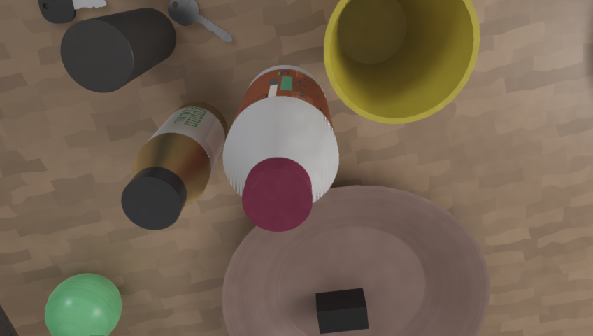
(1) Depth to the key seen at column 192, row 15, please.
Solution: That's 30.6 cm.
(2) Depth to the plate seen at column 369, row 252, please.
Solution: That's 37.7 cm.
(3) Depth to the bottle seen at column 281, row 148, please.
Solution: That's 20.6 cm.
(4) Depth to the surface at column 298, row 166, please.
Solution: That's 19.7 cm.
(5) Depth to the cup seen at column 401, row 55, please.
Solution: That's 30.4 cm.
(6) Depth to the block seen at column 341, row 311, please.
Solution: That's 37.0 cm.
